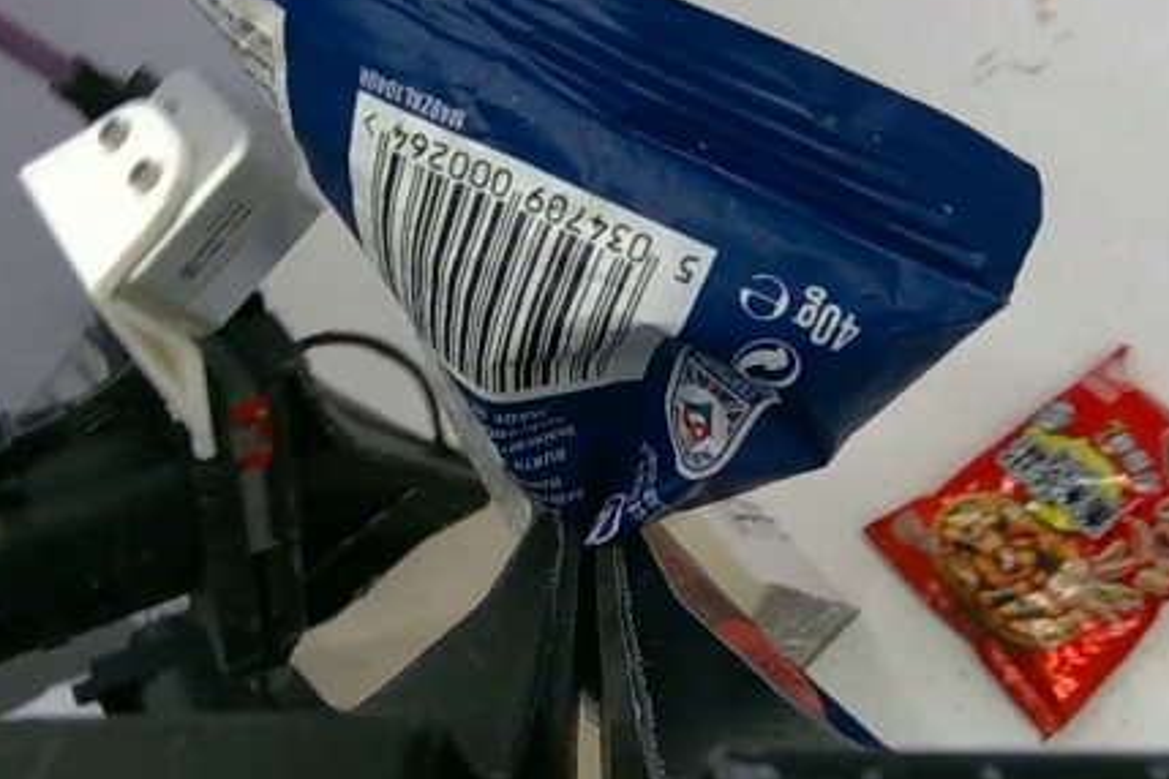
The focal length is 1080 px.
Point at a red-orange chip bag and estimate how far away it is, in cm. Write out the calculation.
Position in the image: (1102, 513)
Edge pixels: (1014, 432), (1152, 622)
Span in pixels = sqrt((1152 - 1014)^2 + (622 - 432)^2) = 235 px
True span ≈ 9.6 cm
Distance = focal length * true span / span in pixels = 1080 * 9.6 / 235 = 44.1 cm
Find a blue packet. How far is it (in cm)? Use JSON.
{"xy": [677, 243], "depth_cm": 10.4}
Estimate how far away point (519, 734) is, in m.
0.074
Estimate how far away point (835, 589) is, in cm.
50.7
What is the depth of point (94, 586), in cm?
25.1
